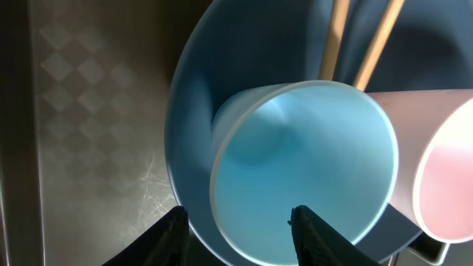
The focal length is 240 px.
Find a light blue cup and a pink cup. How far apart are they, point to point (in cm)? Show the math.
Light blue cup: at (304, 144), depth ≈ 15.1 cm
Pink cup: at (429, 114), depth ≈ 10.6 cm
Difference in the image plane ≈ 4.6 cm
Depth difference = 15.1 - 10.6 = 4.5 cm
Distance = sqrt(difference in the image plane^2 + depth difference^2) = sqrt(4.6^2 + 4.5^2) = 6.4 cm
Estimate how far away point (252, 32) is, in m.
0.149
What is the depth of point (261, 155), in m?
0.170
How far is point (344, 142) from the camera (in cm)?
11.9
